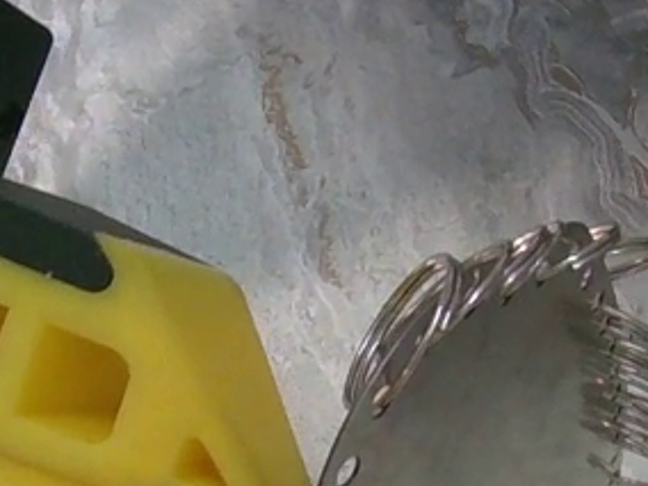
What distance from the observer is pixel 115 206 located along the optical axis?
1.312ft

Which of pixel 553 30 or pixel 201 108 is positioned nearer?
pixel 553 30

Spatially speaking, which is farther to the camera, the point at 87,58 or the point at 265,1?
the point at 87,58

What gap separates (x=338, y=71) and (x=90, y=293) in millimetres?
289

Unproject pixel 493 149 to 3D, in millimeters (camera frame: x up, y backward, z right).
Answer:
(33, -323, 60)

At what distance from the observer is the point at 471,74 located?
339mm

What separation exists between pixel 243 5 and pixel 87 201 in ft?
0.364

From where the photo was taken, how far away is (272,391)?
0.357 ft

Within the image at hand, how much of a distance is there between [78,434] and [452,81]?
0.893 ft

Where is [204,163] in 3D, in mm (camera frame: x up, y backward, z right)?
(33, -385, -51)

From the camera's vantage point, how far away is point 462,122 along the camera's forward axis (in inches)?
13.13

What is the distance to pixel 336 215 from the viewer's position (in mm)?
344

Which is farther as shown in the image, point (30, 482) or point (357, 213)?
point (357, 213)

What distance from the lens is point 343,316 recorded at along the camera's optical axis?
326mm

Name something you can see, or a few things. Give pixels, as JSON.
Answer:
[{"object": "keyring", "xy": [505, 471]}]

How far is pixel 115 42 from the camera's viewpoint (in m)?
0.439

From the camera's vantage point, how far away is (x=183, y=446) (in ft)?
0.304

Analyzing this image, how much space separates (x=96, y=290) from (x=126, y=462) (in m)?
0.018
